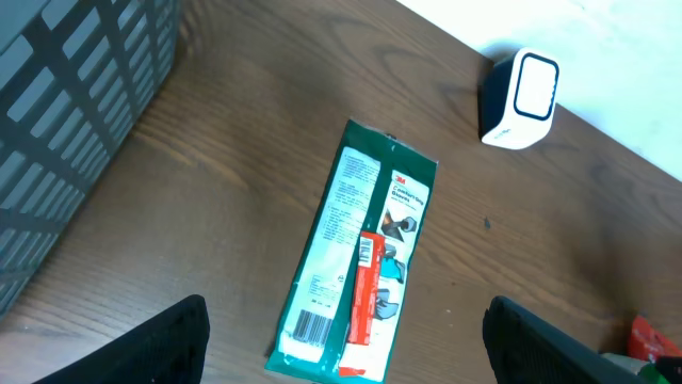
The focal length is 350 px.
Prompt: how wide would u say the white barcode label @ [313, 324] is
[cm] Leave out the unit.
Response: 3.6

Prompt: Depth to the white barcode label @ [313, 324], please. [cm] Leave out the unit.
Response: 36.7

Prompt: Report the point-to-point distance between the white barcode label @ [313, 324] and the green pack @ [379, 181]. [cm] Leave out the unit.
Response: 18.3

Prompt: depth from camera for the green pack
[cm] Leave out the unit.
Response: 43.1

